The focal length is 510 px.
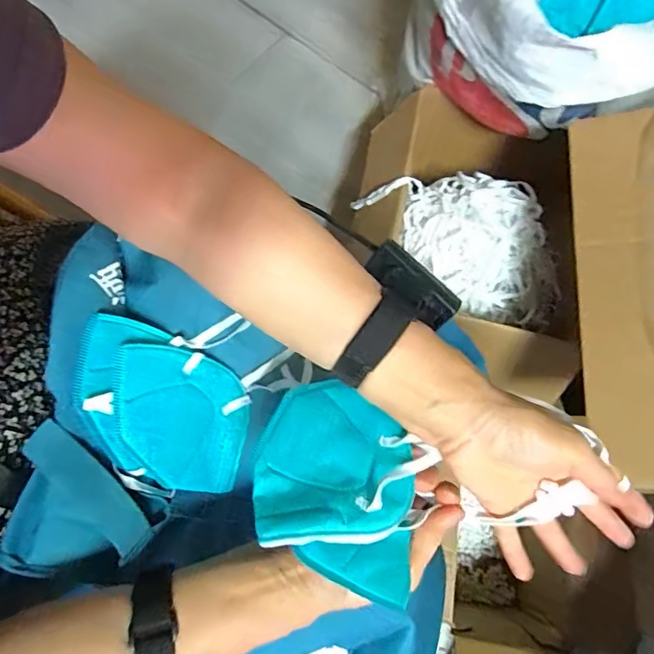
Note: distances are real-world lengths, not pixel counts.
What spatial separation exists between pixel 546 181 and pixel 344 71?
0.623 metres

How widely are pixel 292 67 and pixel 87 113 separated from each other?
3.496 ft

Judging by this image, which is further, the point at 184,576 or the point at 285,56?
the point at 285,56

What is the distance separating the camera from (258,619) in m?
0.319

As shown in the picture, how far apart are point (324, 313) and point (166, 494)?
20.3 cm

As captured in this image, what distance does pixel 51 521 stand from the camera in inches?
13.89

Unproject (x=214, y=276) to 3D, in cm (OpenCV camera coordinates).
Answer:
(-6.9, -3.1, 31.2)

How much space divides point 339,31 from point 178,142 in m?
1.071

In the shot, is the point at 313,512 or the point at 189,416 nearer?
the point at 313,512

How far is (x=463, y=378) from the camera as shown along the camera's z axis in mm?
318

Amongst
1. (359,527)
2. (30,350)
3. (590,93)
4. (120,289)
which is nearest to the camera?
(359,527)

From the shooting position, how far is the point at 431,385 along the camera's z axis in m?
0.313

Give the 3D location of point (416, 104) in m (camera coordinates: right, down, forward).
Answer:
(0.135, -0.334, 0.761)

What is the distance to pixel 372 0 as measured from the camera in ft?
3.821

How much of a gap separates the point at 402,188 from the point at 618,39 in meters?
0.284

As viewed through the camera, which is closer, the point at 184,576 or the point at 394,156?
the point at 184,576

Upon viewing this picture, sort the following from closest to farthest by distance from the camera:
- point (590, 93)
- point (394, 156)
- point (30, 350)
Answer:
point (30, 350) → point (590, 93) → point (394, 156)

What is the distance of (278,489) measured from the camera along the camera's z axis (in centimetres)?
32.0

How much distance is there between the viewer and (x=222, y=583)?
320 mm

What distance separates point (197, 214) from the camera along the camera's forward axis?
0.299 meters

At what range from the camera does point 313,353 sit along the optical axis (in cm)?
33.0

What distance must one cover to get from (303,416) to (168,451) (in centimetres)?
11.3

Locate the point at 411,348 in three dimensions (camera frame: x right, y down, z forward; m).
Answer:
(0.052, 0.013, 0.313)
